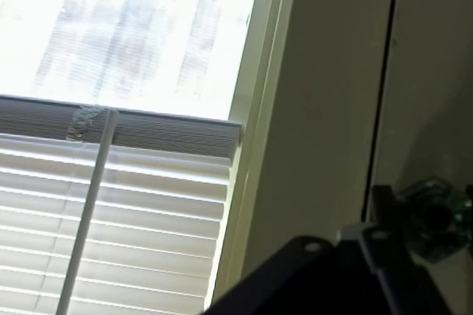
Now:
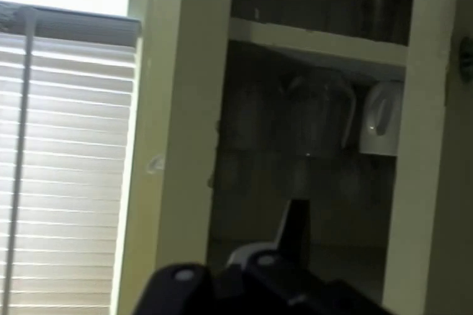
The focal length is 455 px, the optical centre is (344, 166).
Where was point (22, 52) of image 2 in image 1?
[93, 164]
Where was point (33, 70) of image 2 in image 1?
[103, 187]
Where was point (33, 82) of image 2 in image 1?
[100, 203]
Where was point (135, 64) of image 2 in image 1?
[228, 181]
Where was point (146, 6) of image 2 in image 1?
[250, 108]
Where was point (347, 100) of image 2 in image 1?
out of view
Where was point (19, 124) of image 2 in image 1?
[73, 260]
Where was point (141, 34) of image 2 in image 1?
[241, 141]
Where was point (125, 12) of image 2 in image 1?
[225, 116]
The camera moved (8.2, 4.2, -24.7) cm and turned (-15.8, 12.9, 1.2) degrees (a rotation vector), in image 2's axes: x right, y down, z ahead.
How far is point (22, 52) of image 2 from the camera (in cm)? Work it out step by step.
In image 1: (93, 164)
Lens distortion: small
Without the rotation = (93, 164) rotated by (15.8, -12.9, -1.2) degrees = (-80, 30)
Shift in x = -80 - 22 = -102 px
Pixels from centre = -80 - 344 = -424 px
Depth = (focal length * move right - pixels from centre * move ahead) / shift = (455 * 8.2 - (-424) * (-24.7)) / (-102) = (3731 - 10472.8) / (-102) = -6741.8 / (-102) = 66.1 cm
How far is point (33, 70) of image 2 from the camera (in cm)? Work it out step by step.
In image 1: (103, 187)
Lens distortion: small
Without the rotation = (103, 187) rotated by (15.8, -12.9, -1.2) degrees = (-59, 59)
Shift in x = -59 - 33 = -92 px
Pixels from centre = -59 - 344 = -403 px
Depth = (focal length * move right - pixels from centre * move ahead) / shift = (455 * 8.2 - (-403) * (-24.7)) / (-92) = (3731 - 9954.1) / (-92) = -6223.1 / (-92) = 67.6 cm
